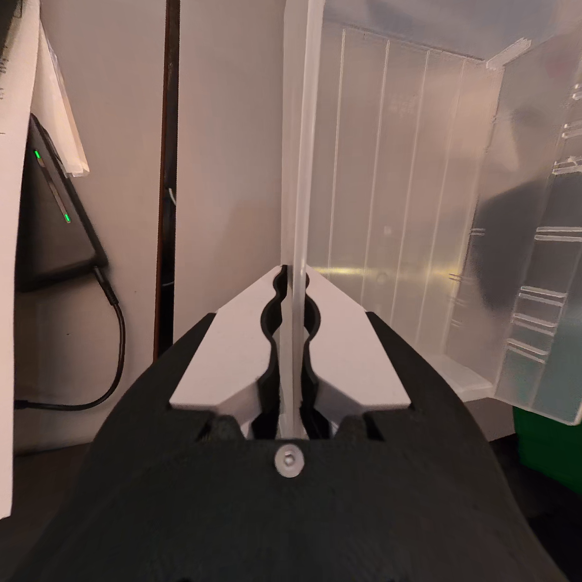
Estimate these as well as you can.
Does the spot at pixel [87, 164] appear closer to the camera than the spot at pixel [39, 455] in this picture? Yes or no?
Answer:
No
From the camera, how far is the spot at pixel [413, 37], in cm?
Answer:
Around 17.2 cm
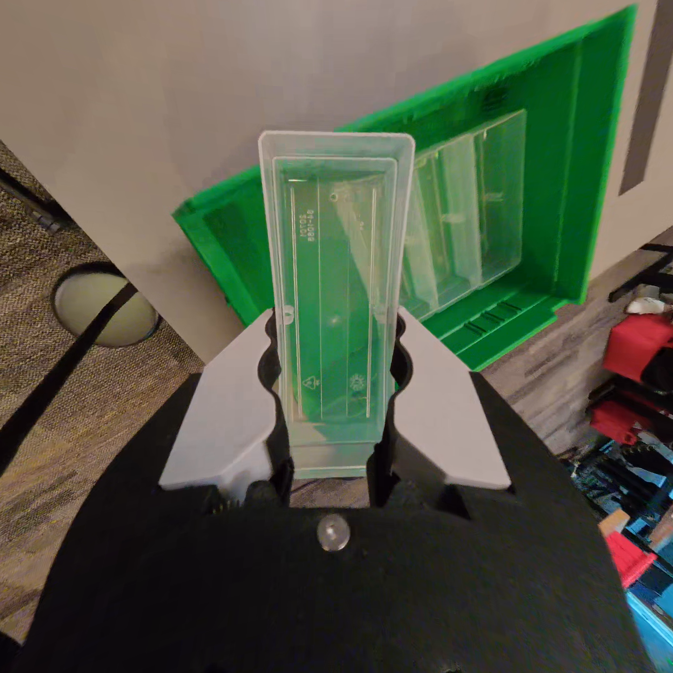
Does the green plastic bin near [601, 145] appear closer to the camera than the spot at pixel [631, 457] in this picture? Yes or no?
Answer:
Yes
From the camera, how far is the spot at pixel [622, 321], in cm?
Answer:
Around 204.8 cm
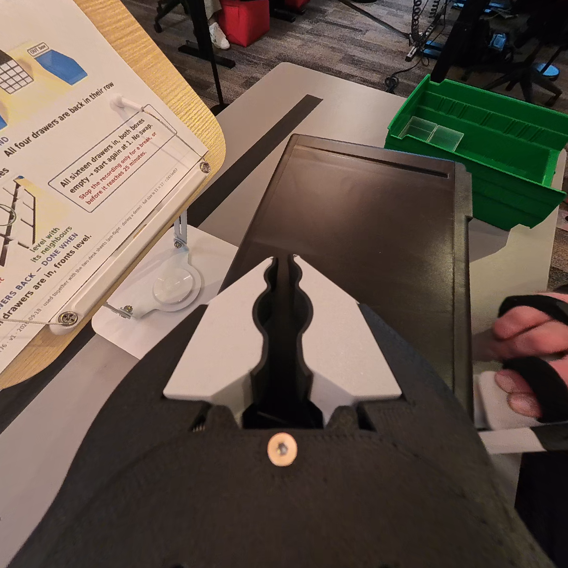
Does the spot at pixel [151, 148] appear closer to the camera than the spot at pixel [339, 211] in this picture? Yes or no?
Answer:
No
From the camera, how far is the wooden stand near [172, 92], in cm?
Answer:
Around 25.8 cm
